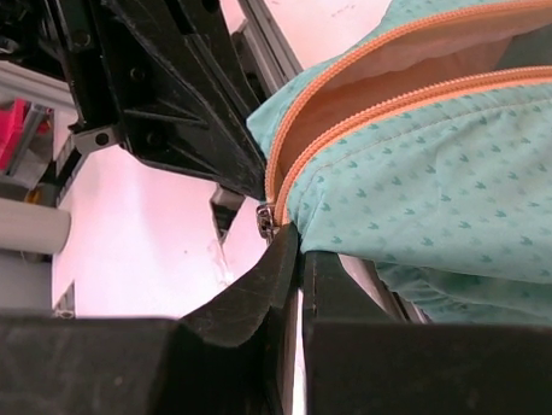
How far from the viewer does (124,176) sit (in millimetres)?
739

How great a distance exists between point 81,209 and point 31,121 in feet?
1.836

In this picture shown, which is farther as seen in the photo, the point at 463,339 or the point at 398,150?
the point at 398,150

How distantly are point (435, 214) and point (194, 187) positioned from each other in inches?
18.20

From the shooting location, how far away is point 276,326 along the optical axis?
0.250 feet

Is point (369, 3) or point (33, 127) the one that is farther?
point (33, 127)

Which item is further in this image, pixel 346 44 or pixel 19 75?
pixel 19 75

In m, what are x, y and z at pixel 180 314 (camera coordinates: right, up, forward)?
(-0.100, -0.112, 0.523)

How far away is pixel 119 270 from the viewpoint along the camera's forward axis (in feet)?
2.209

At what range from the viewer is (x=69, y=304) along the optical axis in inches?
31.33

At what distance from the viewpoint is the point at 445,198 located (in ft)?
0.406

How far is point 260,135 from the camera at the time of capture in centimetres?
17.6

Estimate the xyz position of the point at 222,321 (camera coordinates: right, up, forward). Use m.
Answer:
(-0.008, -0.018, 0.077)

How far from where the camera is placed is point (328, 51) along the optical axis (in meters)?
0.425

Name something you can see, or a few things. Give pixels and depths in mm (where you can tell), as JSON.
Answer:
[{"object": "hem", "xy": [470, 191], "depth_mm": 124}, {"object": "slider", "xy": [265, 217]}]

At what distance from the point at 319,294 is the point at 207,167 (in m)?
0.130

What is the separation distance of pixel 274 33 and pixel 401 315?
1.108ft

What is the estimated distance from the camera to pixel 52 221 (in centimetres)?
86.2
